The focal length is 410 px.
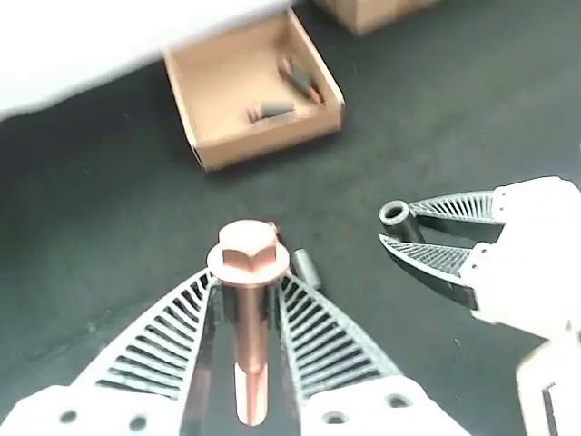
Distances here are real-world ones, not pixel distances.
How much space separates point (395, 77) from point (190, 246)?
0.298m

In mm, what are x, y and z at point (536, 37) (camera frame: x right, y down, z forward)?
(305, -208, 492)

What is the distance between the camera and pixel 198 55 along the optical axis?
47.8 cm

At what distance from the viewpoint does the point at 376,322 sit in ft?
1.094

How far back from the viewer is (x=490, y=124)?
43.0 cm

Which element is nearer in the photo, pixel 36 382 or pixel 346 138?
pixel 36 382

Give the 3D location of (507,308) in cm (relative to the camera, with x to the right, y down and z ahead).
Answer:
(11.2, 4.8, 20.5)

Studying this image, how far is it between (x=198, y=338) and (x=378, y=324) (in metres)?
0.265

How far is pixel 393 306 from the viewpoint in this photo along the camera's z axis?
0.340 meters

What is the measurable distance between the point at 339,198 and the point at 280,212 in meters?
0.059

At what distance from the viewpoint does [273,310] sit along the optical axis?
0.115 meters

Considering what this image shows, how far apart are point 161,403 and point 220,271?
0.044 metres

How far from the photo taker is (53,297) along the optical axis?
0.354 meters

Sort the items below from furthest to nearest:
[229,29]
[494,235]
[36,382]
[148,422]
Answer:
[229,29] → [36,382] → [494,235] → [148,422]

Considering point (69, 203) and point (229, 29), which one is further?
point (229, 29)

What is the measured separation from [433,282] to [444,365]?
115 millimetres

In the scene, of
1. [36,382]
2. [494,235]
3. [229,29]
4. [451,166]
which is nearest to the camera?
[494,235]

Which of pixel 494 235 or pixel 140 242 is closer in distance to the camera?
pixel 494 235

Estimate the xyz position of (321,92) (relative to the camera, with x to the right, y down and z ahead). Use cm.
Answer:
(4.4, -13.2, 45.4)

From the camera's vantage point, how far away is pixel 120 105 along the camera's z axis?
46.3 cm

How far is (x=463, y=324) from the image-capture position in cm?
33.2

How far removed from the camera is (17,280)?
362 mm

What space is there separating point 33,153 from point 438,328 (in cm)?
42.4
